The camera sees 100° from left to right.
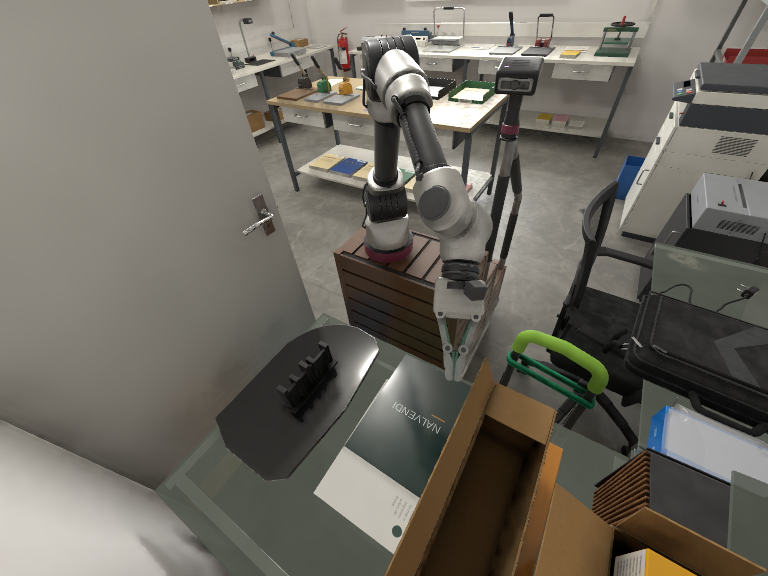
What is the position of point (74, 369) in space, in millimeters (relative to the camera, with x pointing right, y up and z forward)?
(-815, -215, 852)

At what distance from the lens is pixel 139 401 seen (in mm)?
1034

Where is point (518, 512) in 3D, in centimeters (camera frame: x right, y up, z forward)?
(22.7, -37.8, 54.5)

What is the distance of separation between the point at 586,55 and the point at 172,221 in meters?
3.921

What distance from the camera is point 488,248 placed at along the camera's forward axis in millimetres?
1231

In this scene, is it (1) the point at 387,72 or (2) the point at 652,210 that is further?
(2) the point at 652,210

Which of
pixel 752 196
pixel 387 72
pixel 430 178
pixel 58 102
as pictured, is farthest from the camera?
pixel 752 196

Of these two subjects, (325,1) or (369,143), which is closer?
(369,143)

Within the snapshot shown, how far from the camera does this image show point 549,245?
8.089ft

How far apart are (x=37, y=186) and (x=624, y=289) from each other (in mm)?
2703

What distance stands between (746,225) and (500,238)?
4.294ft

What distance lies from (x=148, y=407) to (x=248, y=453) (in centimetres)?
51.6

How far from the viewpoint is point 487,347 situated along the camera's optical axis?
1.863m

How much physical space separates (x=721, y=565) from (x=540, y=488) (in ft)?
1.208

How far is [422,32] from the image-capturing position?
3907mm

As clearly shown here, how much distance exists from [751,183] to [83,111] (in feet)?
8.935

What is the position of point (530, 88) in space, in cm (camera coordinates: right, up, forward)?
(35.7, 48.6, 78.8)

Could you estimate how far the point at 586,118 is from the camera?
369.0 centimetres

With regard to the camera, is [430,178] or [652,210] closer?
[430,178]

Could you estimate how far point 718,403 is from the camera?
0.779 m

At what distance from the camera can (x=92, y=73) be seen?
2.184 feet

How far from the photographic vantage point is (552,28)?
318.2cm

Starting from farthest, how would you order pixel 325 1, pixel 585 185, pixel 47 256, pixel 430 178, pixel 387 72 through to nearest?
1. pixel 325 1
2. pixel 585 185
3. pixel 47 256
4. pixel 387 72
5. pixel 430 178
